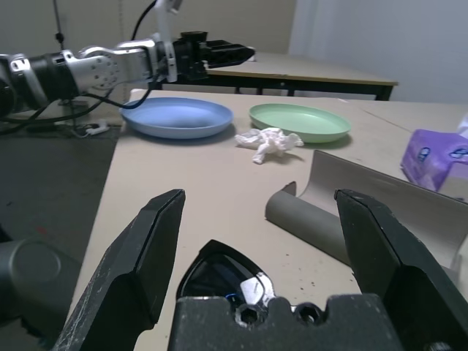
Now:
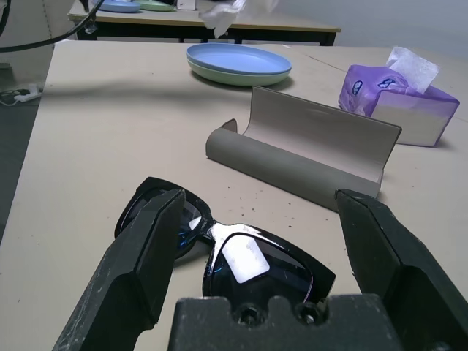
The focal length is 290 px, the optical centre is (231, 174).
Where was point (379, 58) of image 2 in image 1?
[446, 116]
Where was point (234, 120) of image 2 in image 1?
[294, 182]
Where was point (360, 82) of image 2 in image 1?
[427, 149]
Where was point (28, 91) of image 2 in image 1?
[98, 125]
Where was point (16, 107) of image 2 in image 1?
[86, 139]
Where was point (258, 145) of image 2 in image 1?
[319, 213]
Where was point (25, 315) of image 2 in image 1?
out of view
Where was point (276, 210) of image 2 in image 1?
[336, 286]
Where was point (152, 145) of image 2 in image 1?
[213, 202]
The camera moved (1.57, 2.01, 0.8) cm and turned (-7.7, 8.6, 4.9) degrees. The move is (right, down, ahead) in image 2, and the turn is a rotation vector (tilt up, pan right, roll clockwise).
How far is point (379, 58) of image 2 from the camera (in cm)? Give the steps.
Match in image 1: (446, 116)
Lens distortion: small
Corrected for the turn = (446, 116) rotated by (7.7, -8.6, -4.9) degrees = (385, 66)
Parallax in y = 66 - 58 = 8 px, too small to triangulate
Estimated depth ≈ 86.0 cm
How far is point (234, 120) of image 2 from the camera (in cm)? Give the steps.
Match in image 1: (294, 182)
Lens distortion: small
Corrected for the turn = (294, 182) rotated by (7.7, -8.6, -4.9) degrees = (249, 140)
Parallax in y = 140 - 120 = 20 px
Pixels from centre = 140 - 174 = -34 px
Depth = (focal length · move down - pixels from centre · move ahead) / parallax = (290 · 2.01 - (-34) · 0.8) / 20 = (582.9 - (-27.2)) / 20 = 610.1 / 20 = 30.5 cm
